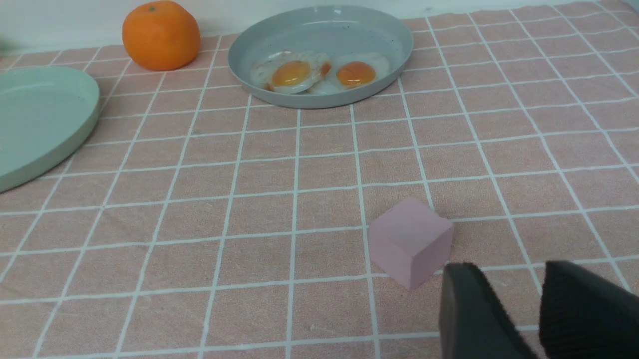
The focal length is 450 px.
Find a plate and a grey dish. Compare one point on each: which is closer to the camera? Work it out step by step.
Plate: at (50, 95), depth ≈ 45.4 cm
Grey dish: at (338, 30), depth ≈ 50.5 cm
Compare the depths: 45.4 < 50.5
Closer to the camera: plate
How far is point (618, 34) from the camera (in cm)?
45.4
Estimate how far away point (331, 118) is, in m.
0.395
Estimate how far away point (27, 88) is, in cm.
46.6
